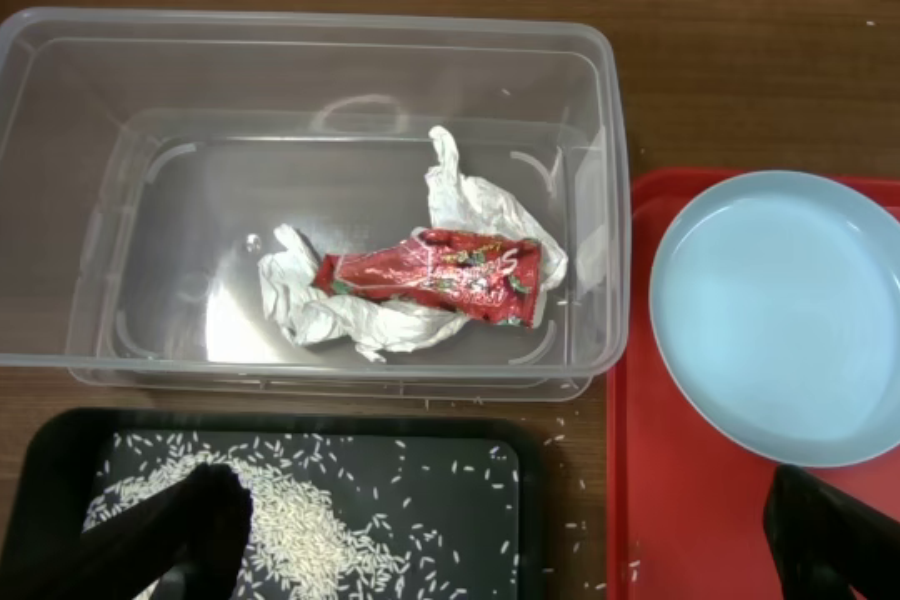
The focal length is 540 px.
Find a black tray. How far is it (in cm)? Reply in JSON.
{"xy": [457, 502], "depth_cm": 31.5}
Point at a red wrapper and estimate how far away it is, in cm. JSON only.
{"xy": [464, 272], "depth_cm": 32.1}
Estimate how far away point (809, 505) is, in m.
0.082
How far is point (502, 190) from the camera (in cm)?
34.9
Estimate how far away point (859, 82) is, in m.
0.397
